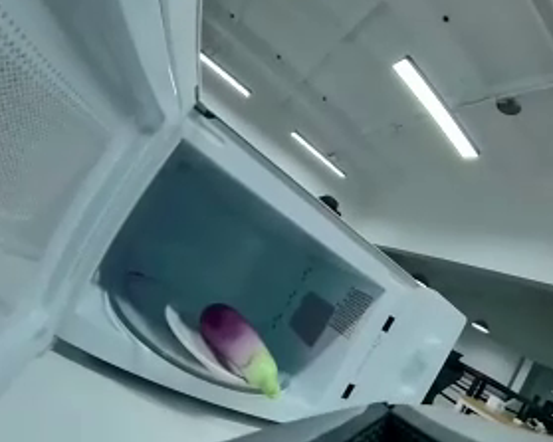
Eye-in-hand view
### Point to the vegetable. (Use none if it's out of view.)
[228, 339]

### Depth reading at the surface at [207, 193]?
roughly 0.52 m

